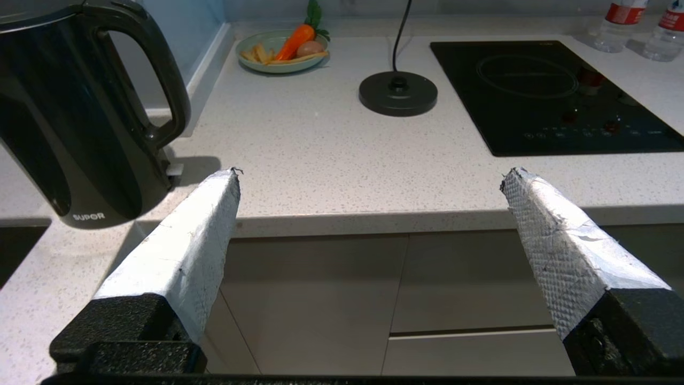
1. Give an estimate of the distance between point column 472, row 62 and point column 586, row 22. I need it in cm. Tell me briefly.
Straight line: 40.0 centimeters.
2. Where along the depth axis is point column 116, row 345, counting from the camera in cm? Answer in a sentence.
It's roughly 6.4 centimeters from the lens.
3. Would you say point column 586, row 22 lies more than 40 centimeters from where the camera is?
Yep.
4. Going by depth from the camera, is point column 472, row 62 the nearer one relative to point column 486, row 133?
Nope.
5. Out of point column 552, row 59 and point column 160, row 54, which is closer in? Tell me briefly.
Should be point column 160, row 54.
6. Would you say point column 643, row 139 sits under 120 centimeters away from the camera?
Yep.
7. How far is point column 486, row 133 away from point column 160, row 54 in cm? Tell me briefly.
About 46.7 centimeters apart.
